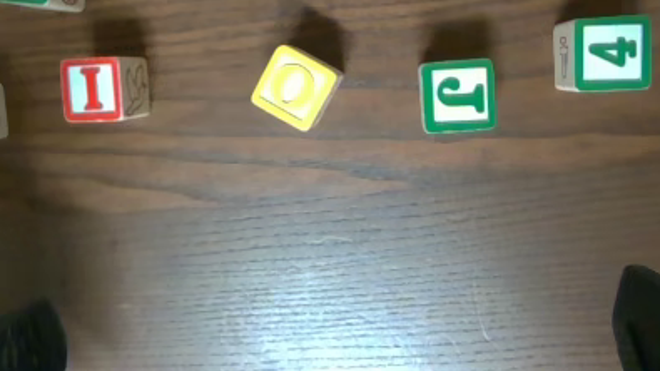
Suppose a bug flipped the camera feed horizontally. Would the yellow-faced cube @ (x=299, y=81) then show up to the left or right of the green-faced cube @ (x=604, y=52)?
right
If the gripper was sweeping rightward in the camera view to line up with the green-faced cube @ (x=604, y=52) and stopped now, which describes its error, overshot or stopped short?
stopped short
